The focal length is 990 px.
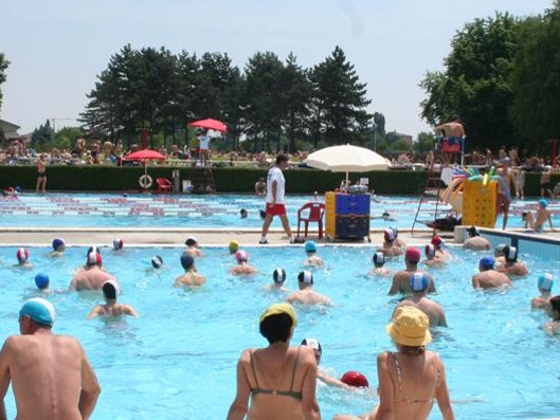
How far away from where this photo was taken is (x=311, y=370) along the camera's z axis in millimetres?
4528

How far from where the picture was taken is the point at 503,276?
13.3 metres

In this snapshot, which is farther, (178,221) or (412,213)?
(412,213)

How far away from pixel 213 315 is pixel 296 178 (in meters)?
25.4

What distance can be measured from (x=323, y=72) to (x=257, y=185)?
120 ft

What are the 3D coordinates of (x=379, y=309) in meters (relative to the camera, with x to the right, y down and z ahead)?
(1.22, 1.22, 12.33)

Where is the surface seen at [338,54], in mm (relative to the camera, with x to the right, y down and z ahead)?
(4064, -10913, 70123)

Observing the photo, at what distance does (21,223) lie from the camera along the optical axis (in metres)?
22.5

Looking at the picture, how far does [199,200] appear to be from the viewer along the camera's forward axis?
31.5 m

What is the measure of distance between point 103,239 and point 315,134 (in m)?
54.8

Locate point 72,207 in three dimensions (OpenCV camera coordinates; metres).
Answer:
(-5.72, -0.06, 27.10)

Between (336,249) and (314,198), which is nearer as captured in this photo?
(336,249)

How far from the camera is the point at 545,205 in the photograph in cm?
1921

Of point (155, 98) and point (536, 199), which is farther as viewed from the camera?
point (155, 98)

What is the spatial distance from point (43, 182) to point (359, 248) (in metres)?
19.0

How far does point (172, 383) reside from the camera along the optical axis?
864cm

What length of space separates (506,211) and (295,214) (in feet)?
31.0

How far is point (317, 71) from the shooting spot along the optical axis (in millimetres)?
70776

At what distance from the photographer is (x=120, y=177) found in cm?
3538

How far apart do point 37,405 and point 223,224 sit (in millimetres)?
19304

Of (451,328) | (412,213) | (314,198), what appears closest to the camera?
(451,328)

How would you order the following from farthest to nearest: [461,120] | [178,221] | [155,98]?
1. [155,98]
2. [461,120]
3. [178,221]

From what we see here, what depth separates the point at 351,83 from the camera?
7126 centimetres
